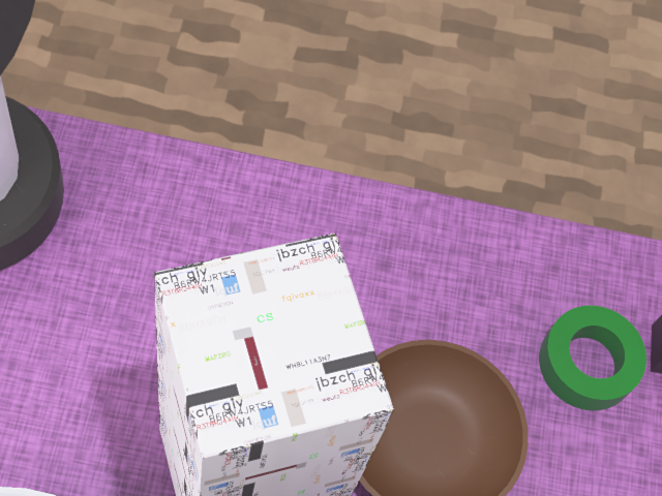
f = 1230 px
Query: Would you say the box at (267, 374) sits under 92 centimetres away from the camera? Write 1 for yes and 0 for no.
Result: 1
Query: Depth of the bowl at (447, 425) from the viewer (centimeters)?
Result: About 68 centimetres.
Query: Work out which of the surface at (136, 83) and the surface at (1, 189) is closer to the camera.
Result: The surface at (1, 189).
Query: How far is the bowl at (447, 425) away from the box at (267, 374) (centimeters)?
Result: About 24 centimetres.
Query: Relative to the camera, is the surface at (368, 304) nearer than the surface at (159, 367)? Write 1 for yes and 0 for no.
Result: 0
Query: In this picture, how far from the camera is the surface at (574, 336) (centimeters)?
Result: About 71 centimetres.
